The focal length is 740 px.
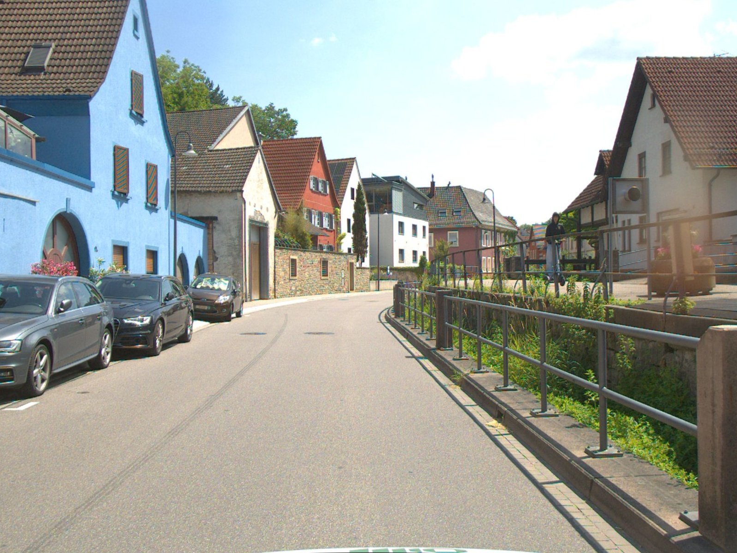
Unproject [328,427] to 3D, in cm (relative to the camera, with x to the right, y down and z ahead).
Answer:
(-41, 147, 762)

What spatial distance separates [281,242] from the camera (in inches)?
2040

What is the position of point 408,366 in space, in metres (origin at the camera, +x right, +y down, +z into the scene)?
(0.69, 1.49, 12.98)

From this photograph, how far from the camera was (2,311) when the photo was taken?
36.8 ft

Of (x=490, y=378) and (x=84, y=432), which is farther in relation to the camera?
(x=490, y=378)

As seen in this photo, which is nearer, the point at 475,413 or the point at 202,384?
the point at 475,413

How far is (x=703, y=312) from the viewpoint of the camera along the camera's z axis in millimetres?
7762

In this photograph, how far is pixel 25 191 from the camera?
17.7 meters

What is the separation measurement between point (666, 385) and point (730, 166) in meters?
22.3

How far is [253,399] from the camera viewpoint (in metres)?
9.28

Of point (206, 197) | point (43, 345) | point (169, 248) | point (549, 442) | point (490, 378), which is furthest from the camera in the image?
point (206, 197)

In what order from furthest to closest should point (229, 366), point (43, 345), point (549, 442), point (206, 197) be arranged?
point (206, 197) → point (229, 366) → point (43, 345) → point (549, 442)

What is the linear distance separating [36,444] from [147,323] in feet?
23.0

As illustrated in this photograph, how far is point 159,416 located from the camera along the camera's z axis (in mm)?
8126

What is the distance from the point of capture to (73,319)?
1055cm

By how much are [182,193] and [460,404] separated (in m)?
31.8

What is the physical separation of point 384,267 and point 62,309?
66.5 metres

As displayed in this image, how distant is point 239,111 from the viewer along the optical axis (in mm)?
46544

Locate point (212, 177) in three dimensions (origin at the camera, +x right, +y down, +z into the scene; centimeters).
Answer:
(-828, -500, 3946)

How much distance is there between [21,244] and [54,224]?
309cm

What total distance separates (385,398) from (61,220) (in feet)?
47.8

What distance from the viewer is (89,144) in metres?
22.1
